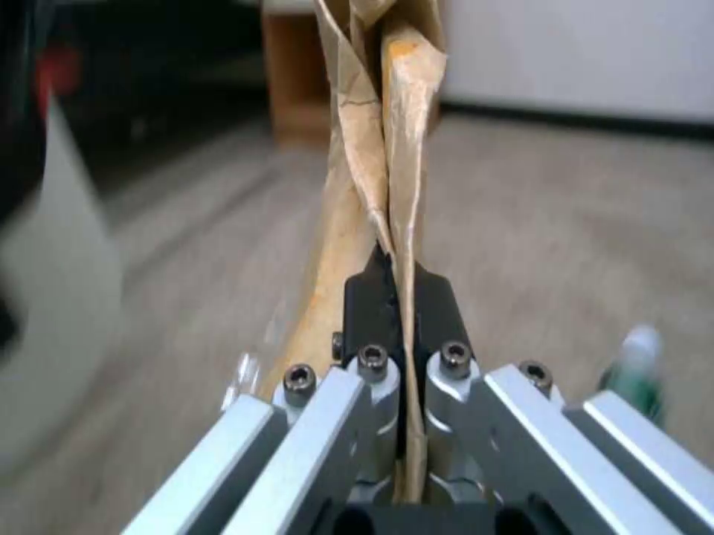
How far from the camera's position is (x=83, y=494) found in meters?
0.372

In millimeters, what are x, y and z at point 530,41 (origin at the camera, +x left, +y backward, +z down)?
(-491, -1012, -483)

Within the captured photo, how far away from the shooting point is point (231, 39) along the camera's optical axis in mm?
976

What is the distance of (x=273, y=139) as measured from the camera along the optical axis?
3.661 ft

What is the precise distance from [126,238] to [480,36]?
1.017 meters

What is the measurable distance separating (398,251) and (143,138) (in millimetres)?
1336

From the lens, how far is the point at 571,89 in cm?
100.8

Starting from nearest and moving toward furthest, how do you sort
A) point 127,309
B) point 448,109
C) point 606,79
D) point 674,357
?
point 674,357 → point 127,309 → point 606,79 → point 448,109

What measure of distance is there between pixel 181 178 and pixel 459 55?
85.4 cm

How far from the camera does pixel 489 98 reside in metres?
1.112

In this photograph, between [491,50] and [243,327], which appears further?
[491,50]

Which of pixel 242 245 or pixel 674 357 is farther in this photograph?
pixel 242 245

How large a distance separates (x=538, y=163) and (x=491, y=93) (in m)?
0.293

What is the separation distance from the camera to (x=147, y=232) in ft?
2.435

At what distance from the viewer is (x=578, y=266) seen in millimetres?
601

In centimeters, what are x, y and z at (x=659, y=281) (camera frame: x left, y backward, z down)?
(-47.7, -56.4, 1.5)

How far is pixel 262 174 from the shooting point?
0.925 m
